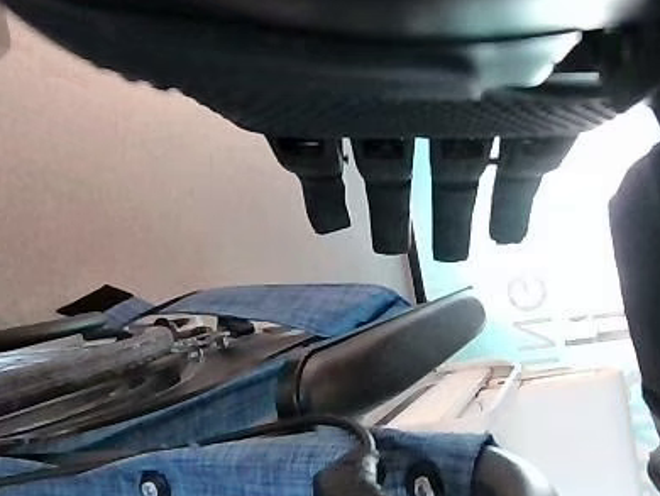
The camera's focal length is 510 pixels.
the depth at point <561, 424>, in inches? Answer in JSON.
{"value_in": 47.9}

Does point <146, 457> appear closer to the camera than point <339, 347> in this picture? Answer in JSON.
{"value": true}

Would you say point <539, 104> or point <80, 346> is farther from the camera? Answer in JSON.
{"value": "point <80, 346>"}

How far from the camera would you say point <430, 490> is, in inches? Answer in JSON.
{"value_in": 5.6}

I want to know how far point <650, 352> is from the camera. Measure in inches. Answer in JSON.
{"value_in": 2.5}

